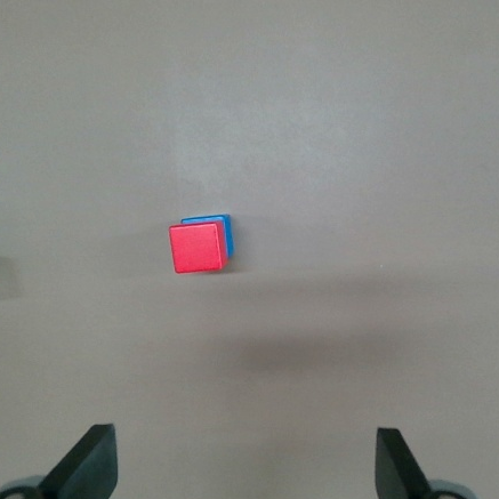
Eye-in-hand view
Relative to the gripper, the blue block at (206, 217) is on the left.
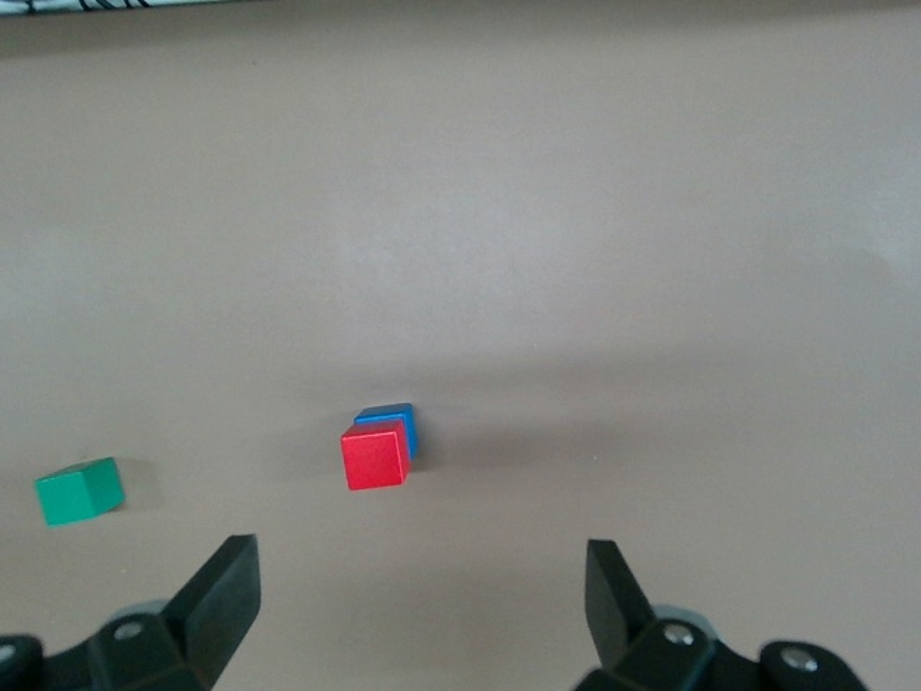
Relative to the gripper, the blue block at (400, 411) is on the left.
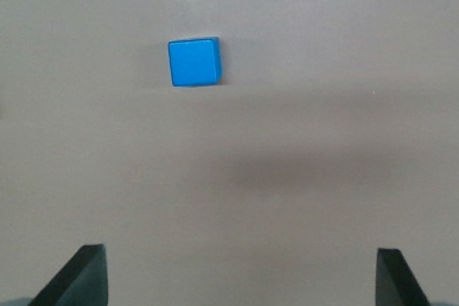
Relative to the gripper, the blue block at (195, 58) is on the left.
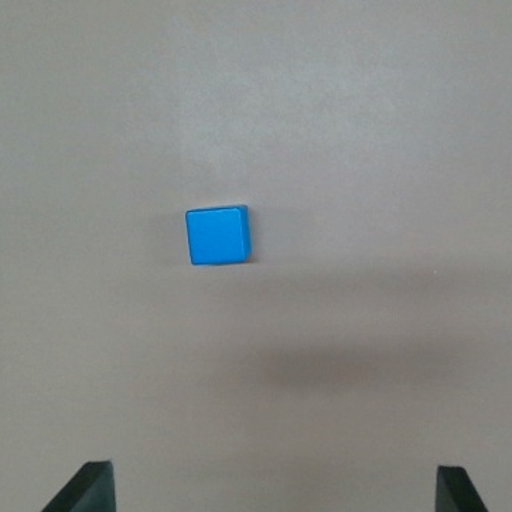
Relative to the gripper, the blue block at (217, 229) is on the left.
